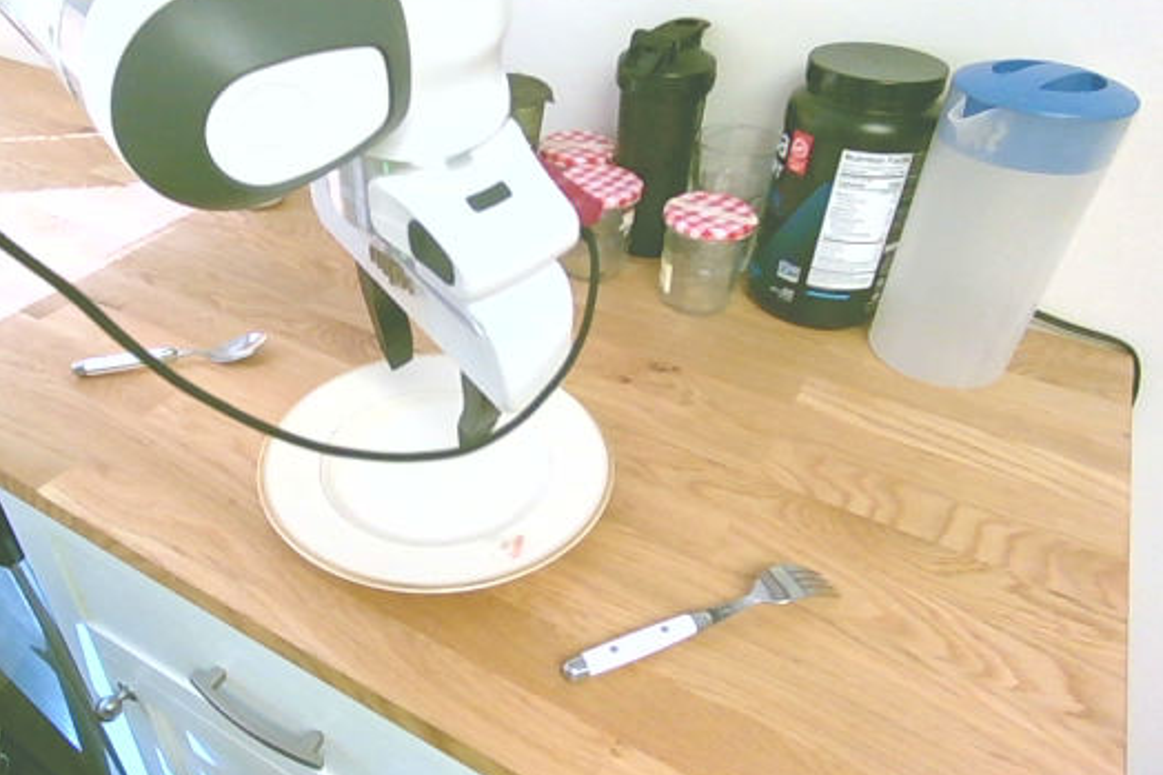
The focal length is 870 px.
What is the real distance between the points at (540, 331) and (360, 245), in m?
0.148
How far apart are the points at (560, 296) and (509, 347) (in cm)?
3.3
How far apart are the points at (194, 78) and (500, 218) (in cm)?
14.5
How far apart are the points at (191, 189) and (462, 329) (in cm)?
16.0
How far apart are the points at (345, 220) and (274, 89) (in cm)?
21.8
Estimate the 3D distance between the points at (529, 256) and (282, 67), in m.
0.135
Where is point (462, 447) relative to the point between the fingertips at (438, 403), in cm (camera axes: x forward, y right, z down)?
-3.6, 1.6, 2.7
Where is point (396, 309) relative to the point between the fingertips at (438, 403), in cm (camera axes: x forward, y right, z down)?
-2.3, -2.6, -5.8
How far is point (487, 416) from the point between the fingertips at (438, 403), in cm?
7.1
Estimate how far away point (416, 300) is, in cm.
46.4
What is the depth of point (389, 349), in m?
0.567
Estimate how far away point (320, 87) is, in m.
0.293
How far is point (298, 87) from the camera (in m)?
0.288
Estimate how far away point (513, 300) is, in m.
0.388
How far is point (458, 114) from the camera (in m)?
0.360
